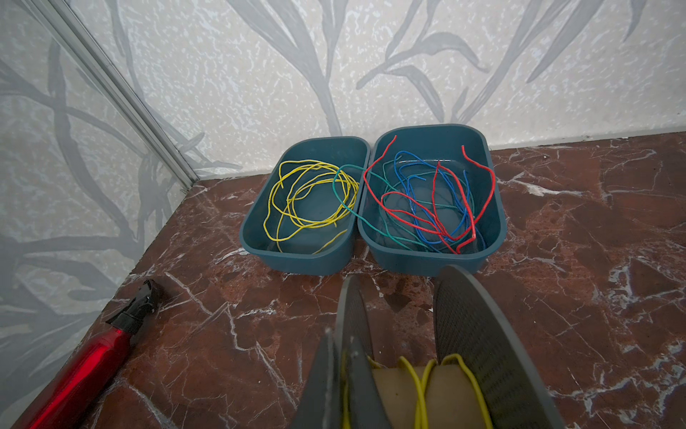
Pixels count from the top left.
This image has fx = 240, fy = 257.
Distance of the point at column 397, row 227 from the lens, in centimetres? 36.0
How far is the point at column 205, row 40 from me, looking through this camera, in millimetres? 404
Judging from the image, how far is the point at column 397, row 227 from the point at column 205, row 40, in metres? 0.428
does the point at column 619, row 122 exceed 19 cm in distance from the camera Yes
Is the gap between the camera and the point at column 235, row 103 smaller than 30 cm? No
